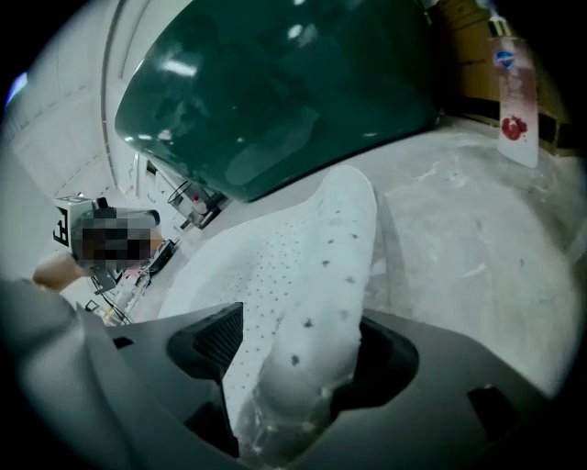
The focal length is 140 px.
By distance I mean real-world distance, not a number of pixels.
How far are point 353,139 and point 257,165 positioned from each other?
0.837 ft

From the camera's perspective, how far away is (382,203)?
0.529ft

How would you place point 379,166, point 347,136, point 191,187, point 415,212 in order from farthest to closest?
point 191,187 > point 347,136 > point 379,166 > point 415,212

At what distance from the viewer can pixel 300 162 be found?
1.101 feet

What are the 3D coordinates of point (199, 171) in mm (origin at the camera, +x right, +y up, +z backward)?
(-292, 205, -365)

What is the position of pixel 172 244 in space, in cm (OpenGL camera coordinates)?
(-129.2, -9.0, -122.5)

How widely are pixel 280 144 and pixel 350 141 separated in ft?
0.552

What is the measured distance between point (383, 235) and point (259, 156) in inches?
13.41

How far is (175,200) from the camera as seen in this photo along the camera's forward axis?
0.675m

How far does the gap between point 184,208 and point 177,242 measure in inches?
29.42

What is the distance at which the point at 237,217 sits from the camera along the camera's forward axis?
49.2 centimetres

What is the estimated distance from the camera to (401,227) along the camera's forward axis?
0.127 meters

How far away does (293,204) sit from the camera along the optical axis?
30.8 cm

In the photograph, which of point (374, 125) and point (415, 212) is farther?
point (374, 125)

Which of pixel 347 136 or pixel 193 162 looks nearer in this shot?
pixel 347 136

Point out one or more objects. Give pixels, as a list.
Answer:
- mat [306, 267]

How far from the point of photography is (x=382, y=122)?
0.728ft

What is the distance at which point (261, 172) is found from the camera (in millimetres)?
370
